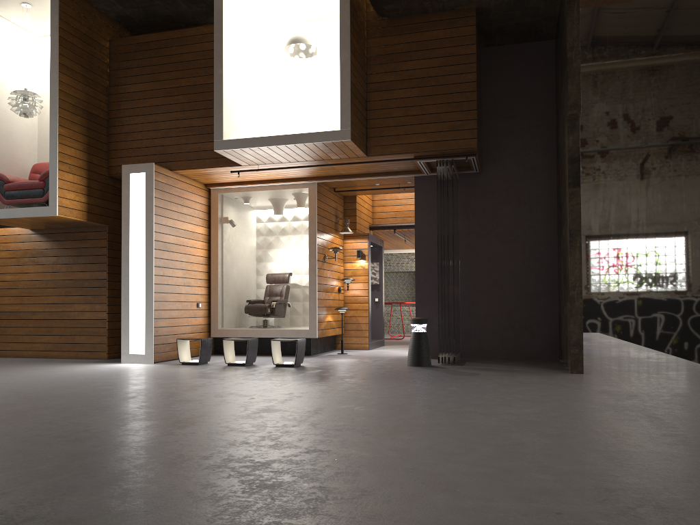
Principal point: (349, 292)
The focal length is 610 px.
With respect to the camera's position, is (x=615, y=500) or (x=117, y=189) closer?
(x=615, y=500)

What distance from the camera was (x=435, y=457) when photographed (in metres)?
3.37

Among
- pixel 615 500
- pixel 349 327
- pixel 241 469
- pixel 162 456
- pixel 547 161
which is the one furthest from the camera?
pixel 349 327

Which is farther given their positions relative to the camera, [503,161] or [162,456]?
[503,161]

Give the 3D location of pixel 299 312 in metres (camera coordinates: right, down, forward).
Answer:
(-1.03, 0.40, 12.26)

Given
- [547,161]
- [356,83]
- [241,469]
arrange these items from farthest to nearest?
[547,161] > [356,83] > [241,469]

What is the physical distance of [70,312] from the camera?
10219 millimetres

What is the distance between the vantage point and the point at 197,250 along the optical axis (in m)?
10.6

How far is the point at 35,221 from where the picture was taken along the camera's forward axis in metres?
9.50

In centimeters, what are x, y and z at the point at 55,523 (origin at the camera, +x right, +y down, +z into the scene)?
(-115, 90, 236)

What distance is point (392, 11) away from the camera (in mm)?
8679

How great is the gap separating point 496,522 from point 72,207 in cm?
869

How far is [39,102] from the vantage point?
10.5 meters

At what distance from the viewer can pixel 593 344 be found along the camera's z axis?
13.5 metres

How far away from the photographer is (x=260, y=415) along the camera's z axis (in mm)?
4708

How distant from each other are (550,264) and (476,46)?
11.4 ft

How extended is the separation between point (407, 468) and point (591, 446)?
123 centimetres

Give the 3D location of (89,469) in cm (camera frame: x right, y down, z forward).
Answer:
(-135, 92, 315)

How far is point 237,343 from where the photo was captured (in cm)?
1099

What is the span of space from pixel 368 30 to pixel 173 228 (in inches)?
170

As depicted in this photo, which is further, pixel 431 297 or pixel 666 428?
pixel 431 297

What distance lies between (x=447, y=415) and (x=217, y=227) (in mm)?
7316

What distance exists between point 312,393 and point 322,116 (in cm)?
558
